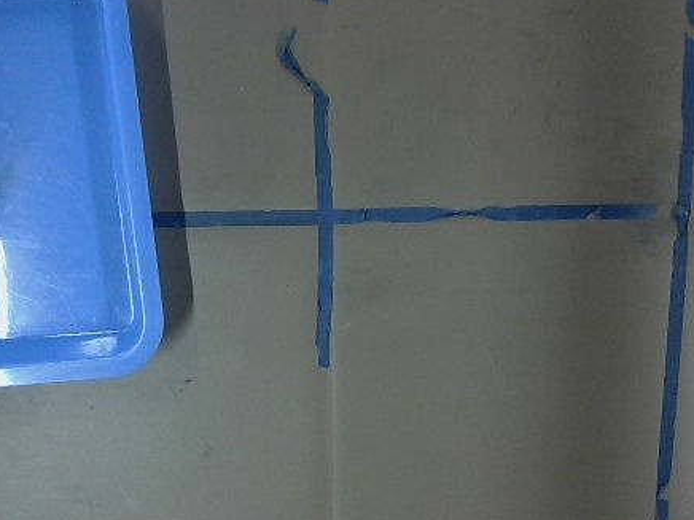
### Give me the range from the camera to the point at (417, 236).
0.489 meters

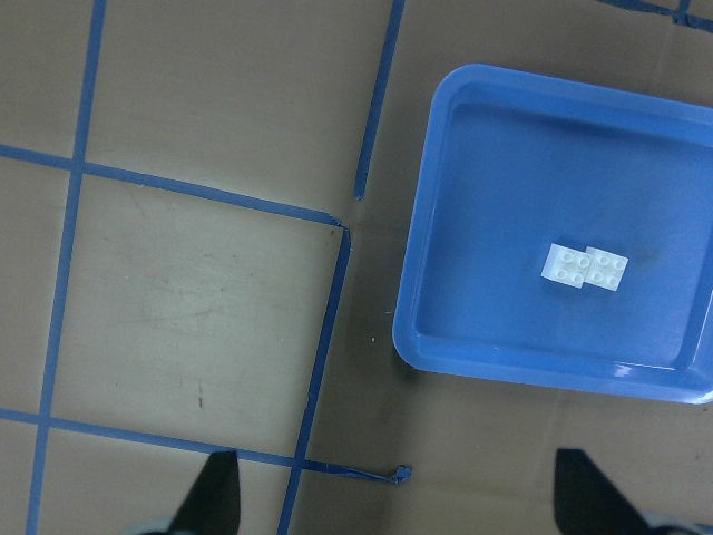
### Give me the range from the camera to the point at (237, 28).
0.433 meters

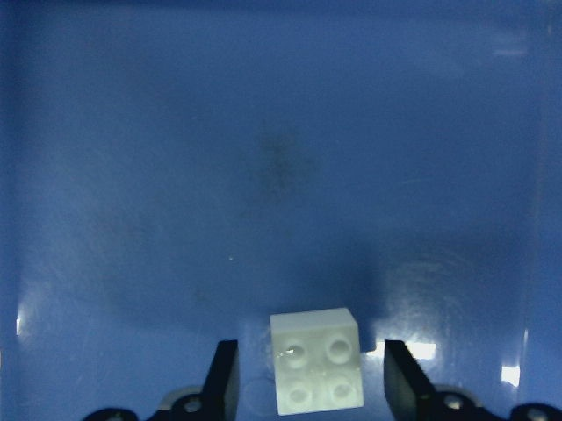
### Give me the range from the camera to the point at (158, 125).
0.168 meters

